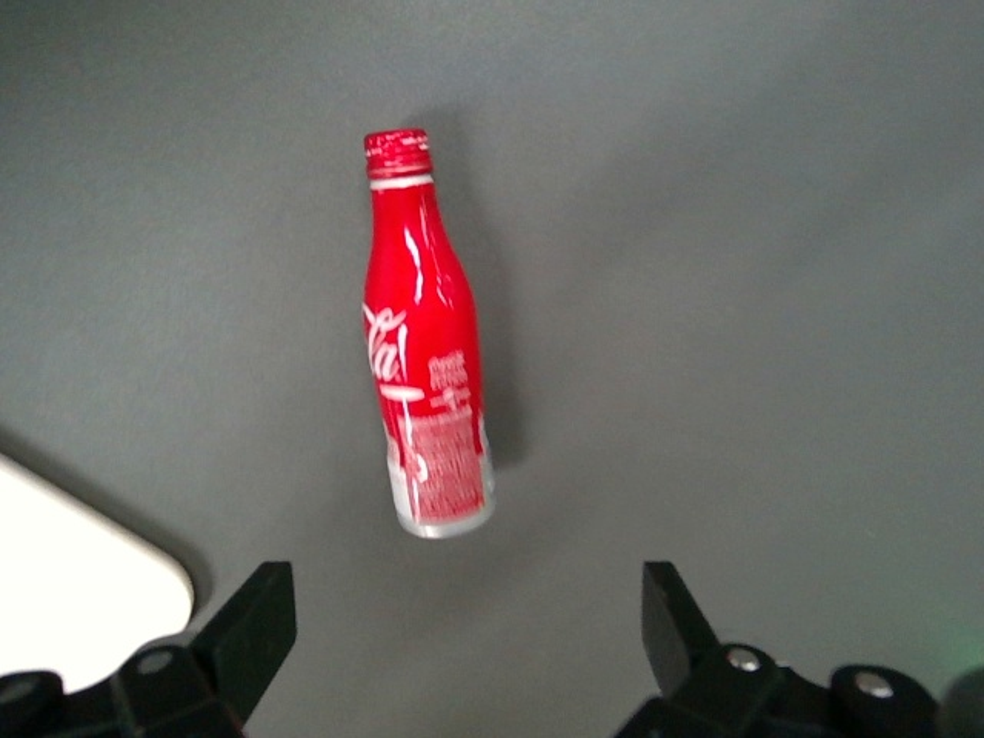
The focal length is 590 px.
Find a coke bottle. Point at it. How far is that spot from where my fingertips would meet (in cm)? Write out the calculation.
Where the fingertips would meet: pixel (461, 573), depth ~ 15.5 cm
Coke bottle: pixel (426, 391), depth ~ 25.1 cm
Forward = object depth - fingertip depth = 25.1 - 15.5 = 9.6 cm
Right of the fingertips ~ -2.1 cm
Down from the fingertips ~ -4.4 cm
Distance = sqrt(forward**2 + right**2 + down**2) = sqrt(9.6**2 + (-2.1)**2 + (-4.4)**2) = 10.8 cm
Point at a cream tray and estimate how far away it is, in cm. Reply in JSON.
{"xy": [77, 551], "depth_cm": 32.3}
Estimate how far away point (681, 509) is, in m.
0.353
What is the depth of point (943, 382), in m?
0.340
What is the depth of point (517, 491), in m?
0.339
